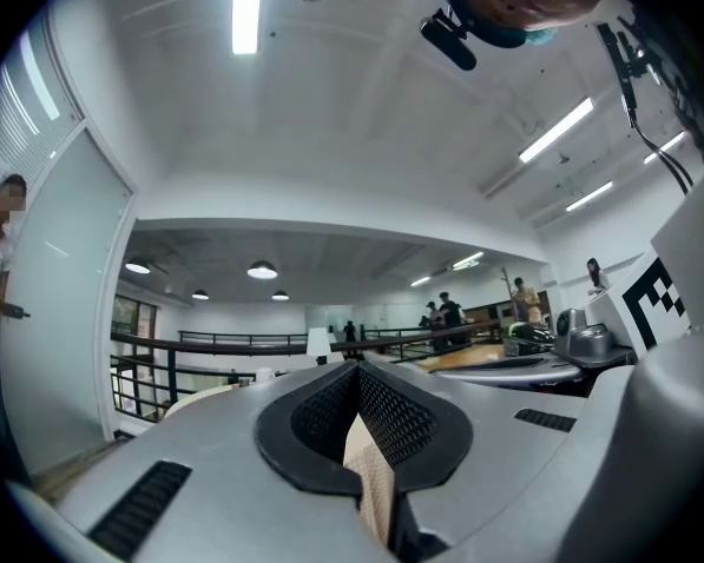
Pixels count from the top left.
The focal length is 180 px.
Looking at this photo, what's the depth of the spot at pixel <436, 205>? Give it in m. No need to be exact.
2.24
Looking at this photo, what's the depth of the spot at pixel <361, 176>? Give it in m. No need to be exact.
1.99
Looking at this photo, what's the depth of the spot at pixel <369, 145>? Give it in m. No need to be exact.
2.25
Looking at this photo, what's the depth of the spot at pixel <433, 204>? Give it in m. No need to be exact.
2.22
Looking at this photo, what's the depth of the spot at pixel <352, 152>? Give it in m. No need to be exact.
2.09
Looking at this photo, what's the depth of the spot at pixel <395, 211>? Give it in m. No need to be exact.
1.95
